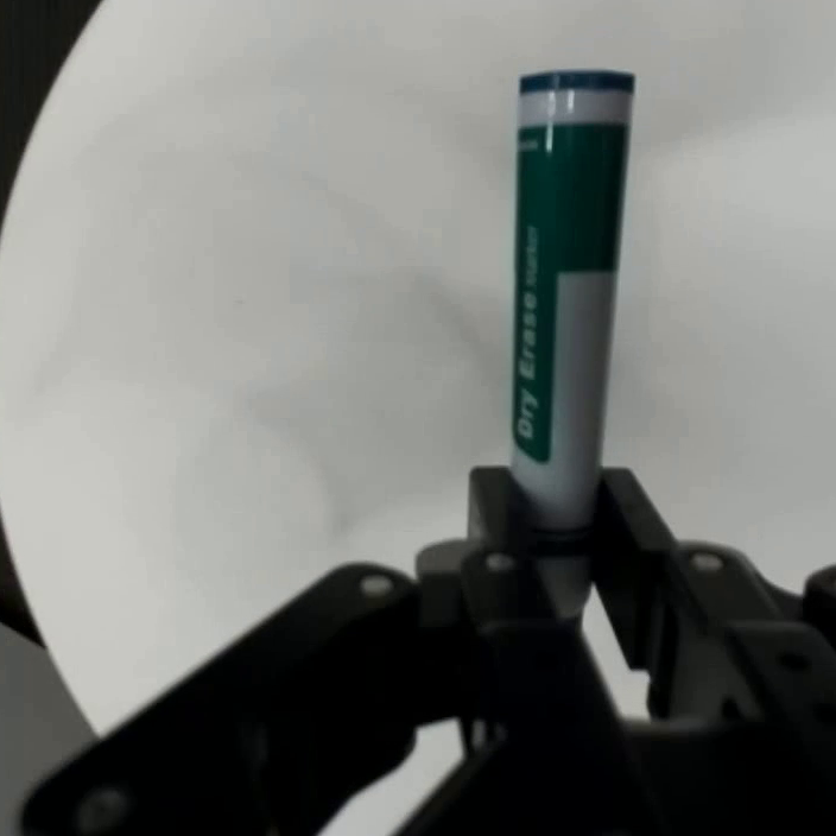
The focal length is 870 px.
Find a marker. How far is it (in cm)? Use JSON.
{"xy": [571, 102], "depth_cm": 13.1}
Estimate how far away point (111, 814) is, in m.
0.08
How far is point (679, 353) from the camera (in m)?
0.32
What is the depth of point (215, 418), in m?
0.38
